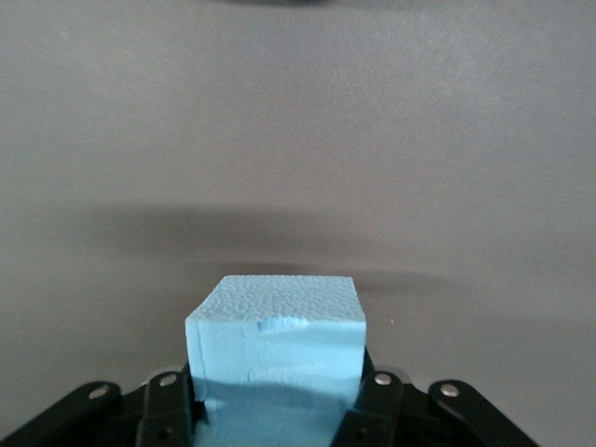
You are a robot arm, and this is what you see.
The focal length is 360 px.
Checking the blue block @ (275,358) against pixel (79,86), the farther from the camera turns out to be pixel (79,86).
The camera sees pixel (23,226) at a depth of 24.4 cm.
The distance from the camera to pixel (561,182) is 21.9 cm.
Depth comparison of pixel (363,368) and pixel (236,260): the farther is pixel (236,260).
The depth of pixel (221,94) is 21.9 cm.
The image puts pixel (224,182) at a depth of 23.0 cm.
